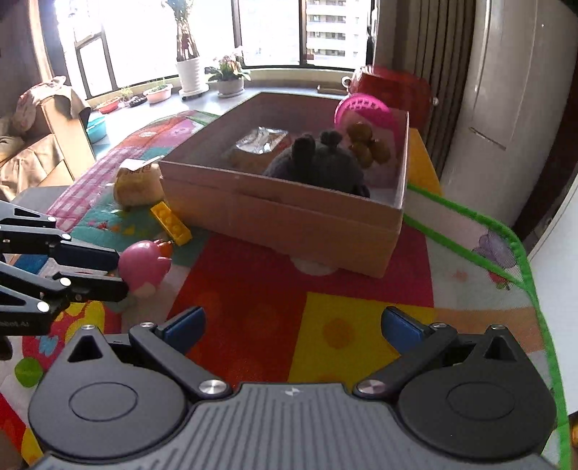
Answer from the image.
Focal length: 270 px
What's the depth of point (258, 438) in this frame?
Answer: The depth is 4.1 centimeters.
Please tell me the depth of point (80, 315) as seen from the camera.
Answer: Estimated at 17.1 centimeters.
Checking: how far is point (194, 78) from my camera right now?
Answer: Close to 209.9 centimeters.
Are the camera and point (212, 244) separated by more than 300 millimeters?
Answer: no
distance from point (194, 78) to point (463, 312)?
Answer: Roughly 274.1 centimeters in a straight line.
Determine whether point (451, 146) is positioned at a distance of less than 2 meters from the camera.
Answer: yes
